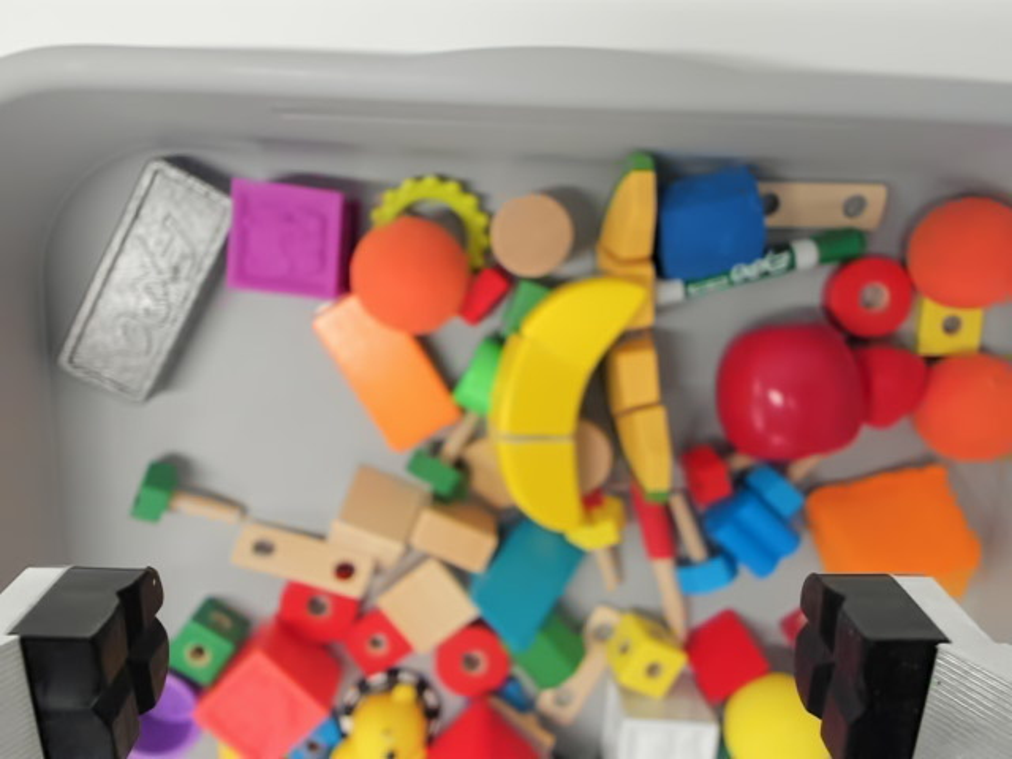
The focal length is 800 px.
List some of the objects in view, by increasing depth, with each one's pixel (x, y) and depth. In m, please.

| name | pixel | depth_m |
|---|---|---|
| orange ball | [411, 274] | 0.397 |
| purple block | [286, 239] | 0.406 |
| blue block | [710, 225] | 0.412 |
| red toy apple | [796, 391] | 0.414 |
| silver metal bar | [154, 274] | 0.429 |
| yellow gear ring | [394, 203] | 0.437 |
| orange ball | [960, 255] | 0.441 |
| orange block | [392, 377] | 0.453 |
| blue block | [755, 516] | 0.456 |
| orange ball | [965, 411] | 0.457 |
| green marker | [838, 245] | 0.457 |
| blue block | [774, 489] | 0.460 |
| blue block | [533, 566] | 0.463 |
| blue block | [717, 573] | 0.469 |
| orange block | [913, 521] | 0.478 |
| purple block | [169, 729] | 0.482 |
| blue block | [513, 693] | 0.504 |

